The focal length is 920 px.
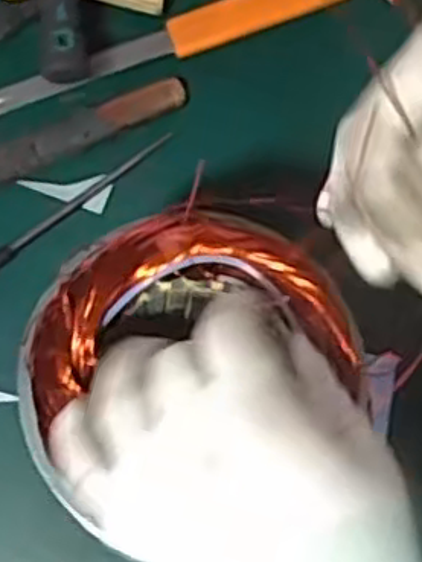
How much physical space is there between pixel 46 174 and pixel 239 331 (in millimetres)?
303

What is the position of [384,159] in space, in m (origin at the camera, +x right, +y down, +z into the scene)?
(0.048, -0.034, 0.261)

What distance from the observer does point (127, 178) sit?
59.9cm

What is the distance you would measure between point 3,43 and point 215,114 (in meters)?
0.148

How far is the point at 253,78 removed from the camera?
2.012 feet

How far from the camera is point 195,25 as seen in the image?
0.614 metres

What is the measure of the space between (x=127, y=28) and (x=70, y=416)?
34.0 cm

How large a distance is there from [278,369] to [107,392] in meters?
0.069

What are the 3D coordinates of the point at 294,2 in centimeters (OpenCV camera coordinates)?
(5.5, -18.4, 61.9)

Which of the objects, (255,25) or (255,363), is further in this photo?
(255,25)

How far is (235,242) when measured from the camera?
0.393 meters

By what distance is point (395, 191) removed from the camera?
0.260m

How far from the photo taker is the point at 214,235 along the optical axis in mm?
397

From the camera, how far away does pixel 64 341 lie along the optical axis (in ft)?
1.248

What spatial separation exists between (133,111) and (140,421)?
0.317m

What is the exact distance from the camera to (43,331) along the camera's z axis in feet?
1.290

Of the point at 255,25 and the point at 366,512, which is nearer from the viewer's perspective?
the point at 366,512

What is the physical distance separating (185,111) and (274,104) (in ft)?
0.194

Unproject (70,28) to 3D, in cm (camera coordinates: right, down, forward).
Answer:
(-8.5, -15.3, 56.1)

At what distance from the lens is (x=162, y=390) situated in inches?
12.91
